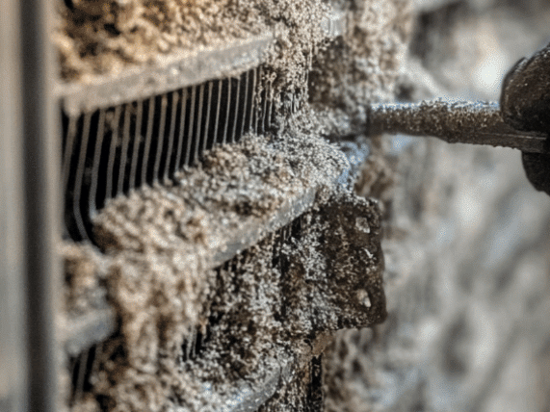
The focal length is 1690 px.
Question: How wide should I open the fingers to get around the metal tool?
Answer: 0.011 m.

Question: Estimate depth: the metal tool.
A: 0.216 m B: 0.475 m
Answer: B

